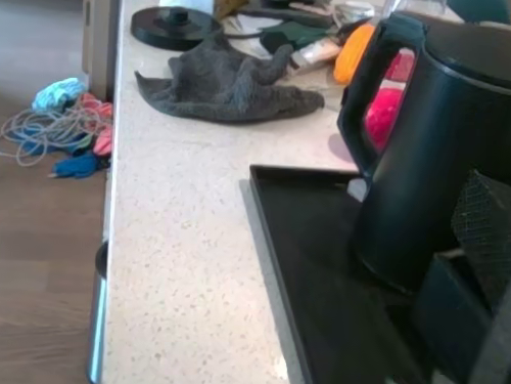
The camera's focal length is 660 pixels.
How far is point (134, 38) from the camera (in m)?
0.943
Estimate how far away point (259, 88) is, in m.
0.739
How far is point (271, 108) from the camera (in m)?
0.751
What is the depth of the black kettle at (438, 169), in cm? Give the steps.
Real span ≈ 21.4 cm
Endpoints: (384, 285), (503, 30)
Span in the image = sqrt((503 - 384)^2 + (285 - 30)^2) = 281 px
Distance = focal length * real span / span in the image = 660 * 21.4 / 281 = 50.3 cm
